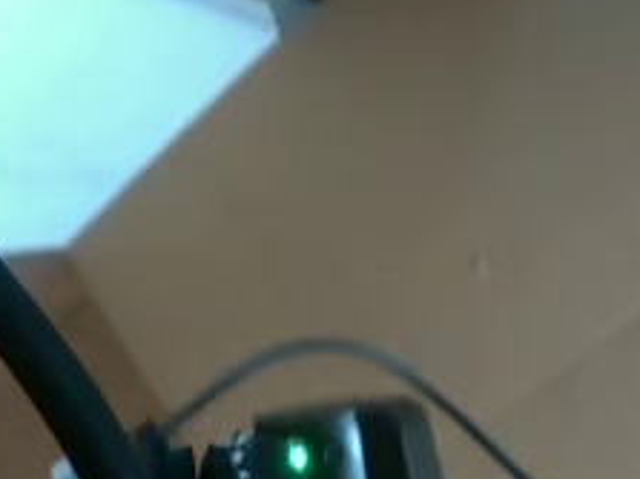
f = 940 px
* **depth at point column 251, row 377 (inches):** 38.7
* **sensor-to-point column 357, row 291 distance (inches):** 36.9
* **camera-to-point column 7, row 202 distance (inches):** 33.9
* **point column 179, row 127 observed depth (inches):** 38.9
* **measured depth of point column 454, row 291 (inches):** 35.6
